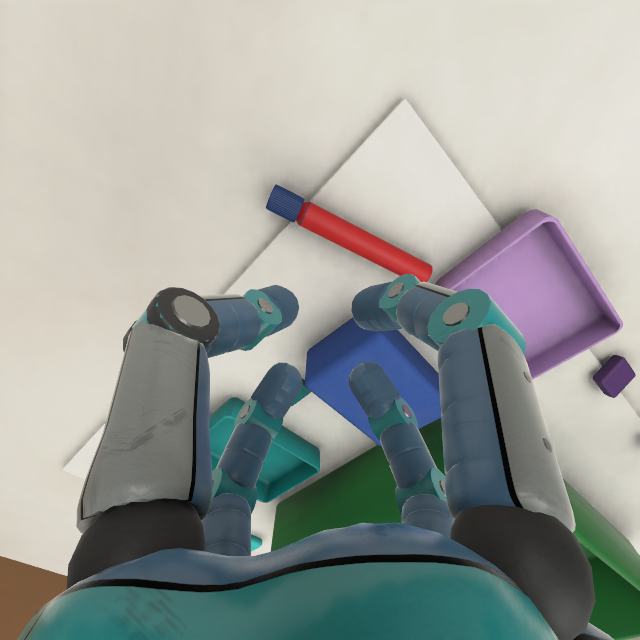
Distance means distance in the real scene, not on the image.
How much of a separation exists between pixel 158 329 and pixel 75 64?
9.43 inches

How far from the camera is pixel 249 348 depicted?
98 millimetres

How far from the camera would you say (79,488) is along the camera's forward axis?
1.473 feet

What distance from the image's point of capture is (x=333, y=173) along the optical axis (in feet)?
0.75

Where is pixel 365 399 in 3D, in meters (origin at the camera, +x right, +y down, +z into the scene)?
(0.018, 0.031, 0.125)

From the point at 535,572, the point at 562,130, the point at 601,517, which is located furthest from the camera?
the point at 601,517

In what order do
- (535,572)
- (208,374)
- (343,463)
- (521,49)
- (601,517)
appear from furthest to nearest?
1. (601,517)
2. (343,463)
3. (521,49)
4. (208,374)
5. (535,572)

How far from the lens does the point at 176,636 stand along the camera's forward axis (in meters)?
0.03

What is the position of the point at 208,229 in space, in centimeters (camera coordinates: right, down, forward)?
(-8.6, -7.0, 25.2)

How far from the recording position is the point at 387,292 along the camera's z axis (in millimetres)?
100

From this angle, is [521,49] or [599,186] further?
[599,186]

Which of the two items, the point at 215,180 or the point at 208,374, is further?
the point at 215,180

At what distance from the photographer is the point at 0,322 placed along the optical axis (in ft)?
0.99

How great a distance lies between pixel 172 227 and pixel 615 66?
0.31 m

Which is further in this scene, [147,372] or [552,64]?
[552,64]

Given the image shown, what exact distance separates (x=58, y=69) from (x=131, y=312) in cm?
17.5

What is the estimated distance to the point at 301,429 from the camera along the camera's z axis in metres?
0.37

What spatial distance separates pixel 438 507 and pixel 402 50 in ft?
0.78

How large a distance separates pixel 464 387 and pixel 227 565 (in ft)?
0.14

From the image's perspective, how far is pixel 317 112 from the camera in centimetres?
21.0

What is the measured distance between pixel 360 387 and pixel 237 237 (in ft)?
0.58

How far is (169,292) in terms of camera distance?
0.07m

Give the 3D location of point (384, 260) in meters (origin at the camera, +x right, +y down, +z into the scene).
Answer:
(0.047, -0.044, 0.239)
